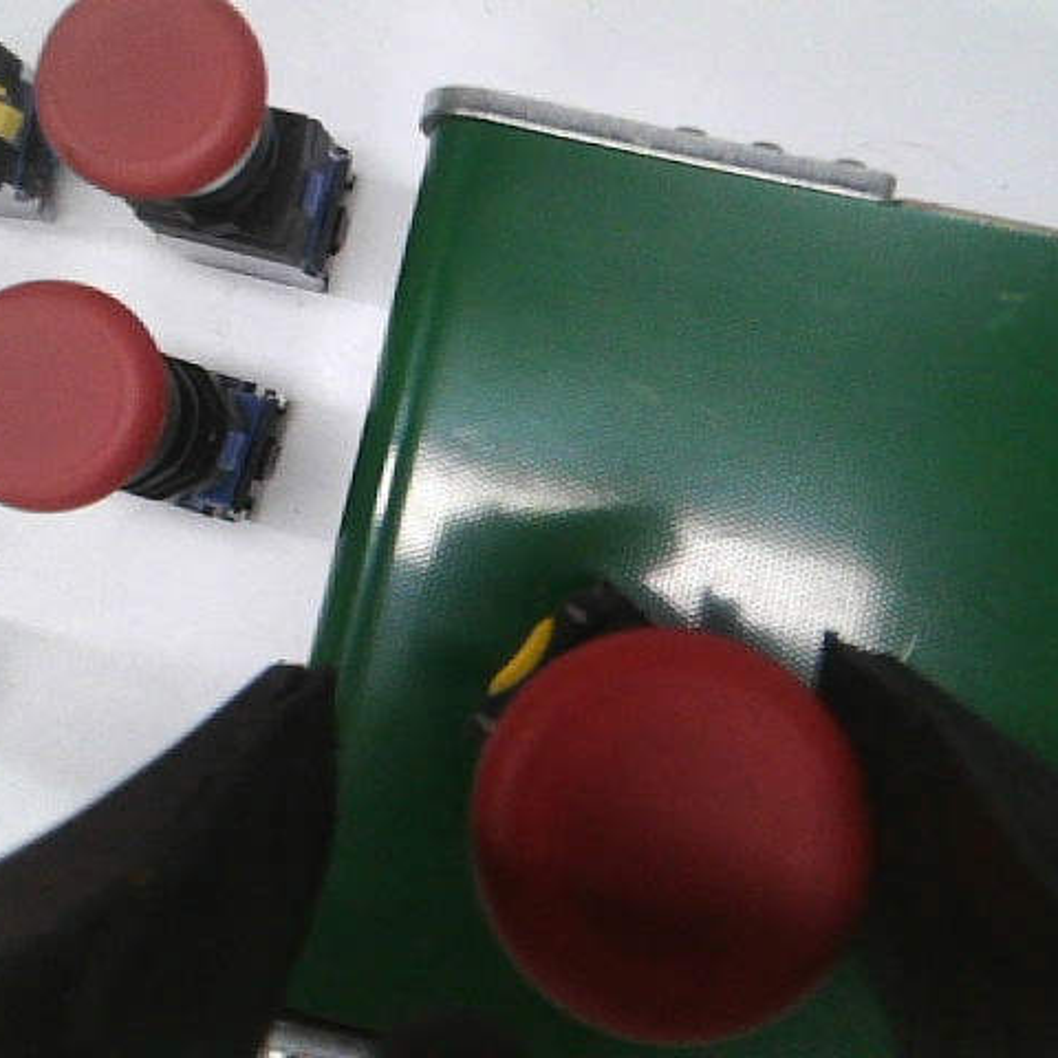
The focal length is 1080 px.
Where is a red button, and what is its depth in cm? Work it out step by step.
Pixel: (673, 836)
Edge pixels: (477, 864), (865, 808)
Size in the image = sqrt((865 - 477)^2 + (864 - 808)^2) = 392 px
Actual size: about 3.8 cm
Depth = focal length * actual size / size in the image = 1080 * 3.8 / 392 = 10.5 cm
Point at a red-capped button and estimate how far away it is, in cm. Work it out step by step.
Pixel: (47, 386)
Edge pixels: (47, 283), (47, 510)
Size in the image = 510 - 283 = 227 px
Actual size: about 3.6 cm
Depth = focal length * actual size / size in the image = 1080 * 3.6 / 227 = 17.1 cm
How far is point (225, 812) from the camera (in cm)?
8.7
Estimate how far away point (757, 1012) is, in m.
0.102
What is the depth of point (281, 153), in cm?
21.1
